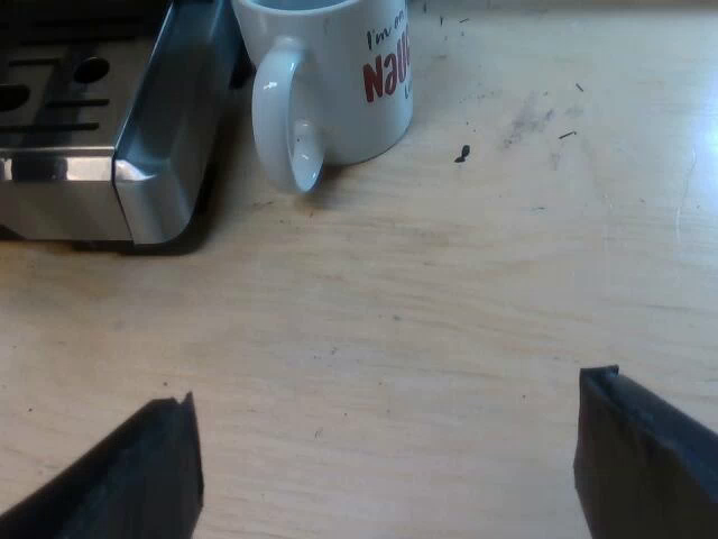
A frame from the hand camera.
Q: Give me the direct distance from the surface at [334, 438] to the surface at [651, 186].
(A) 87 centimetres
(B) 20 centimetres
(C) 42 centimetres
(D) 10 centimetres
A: B
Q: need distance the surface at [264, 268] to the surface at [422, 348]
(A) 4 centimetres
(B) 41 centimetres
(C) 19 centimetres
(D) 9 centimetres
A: D
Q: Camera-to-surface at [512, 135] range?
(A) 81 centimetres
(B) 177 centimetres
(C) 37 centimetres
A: C
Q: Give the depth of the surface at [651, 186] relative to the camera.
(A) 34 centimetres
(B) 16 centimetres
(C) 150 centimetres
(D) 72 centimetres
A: A
